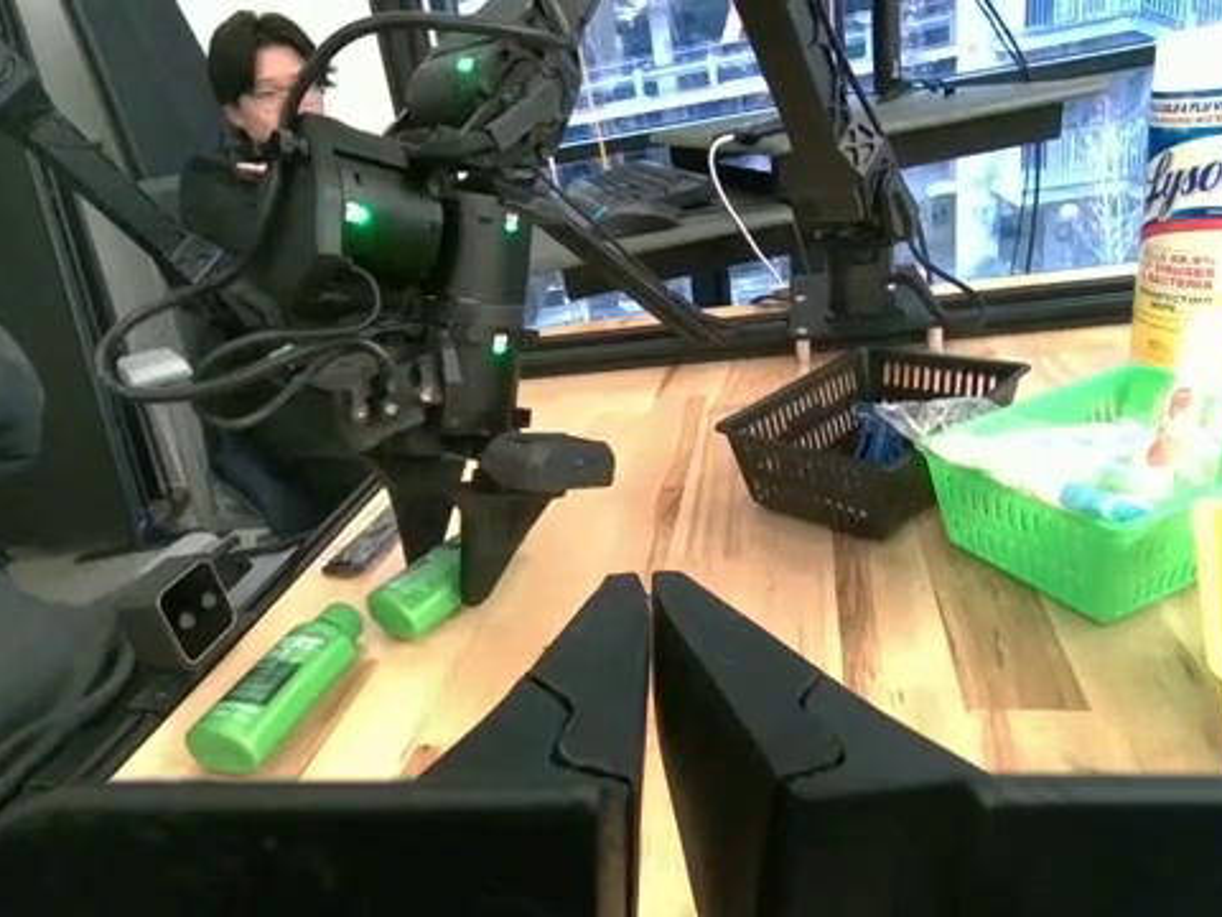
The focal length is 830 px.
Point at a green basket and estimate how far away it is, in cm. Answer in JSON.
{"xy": [1103, 564], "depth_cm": 33.1}
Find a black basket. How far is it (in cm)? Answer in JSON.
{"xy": [877, 378], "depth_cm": 55.6}
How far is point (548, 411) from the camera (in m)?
0.709
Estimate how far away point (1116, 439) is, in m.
0.385
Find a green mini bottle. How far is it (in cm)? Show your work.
Position in the image: (238, 737)
Opposite edges: (206, 766), (357, 614)
Size in the image = sqrt((357 - 206)**2 + (766 - 614)**2) = 214 px
True size ~ 9.7 cm
Depth = focal length * true size / size in the image = 830 * 9.7 / 214 = 37.6 cm
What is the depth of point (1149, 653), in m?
0.328
